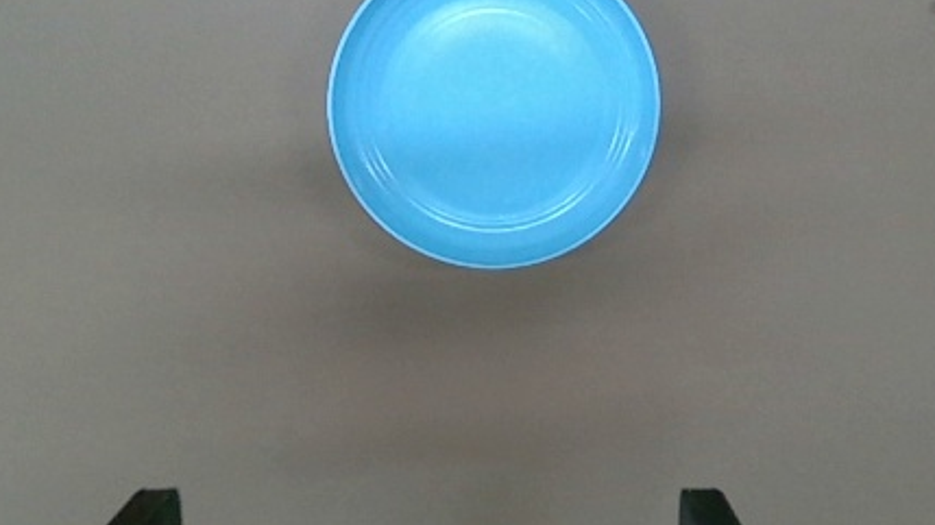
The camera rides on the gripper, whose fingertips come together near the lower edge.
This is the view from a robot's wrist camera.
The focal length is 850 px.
Q1. How far in the gripper's pointing direction does the blue plate @ (491, 105) lie beyond the fingertips? A rough figure will do.
A1. 364 mm

Q2. The blue plate @ (491, 105): lateral and vertical shift needed to align the TCP? A rough figure will do.
A2. right: 13 mm / up: 81 mm

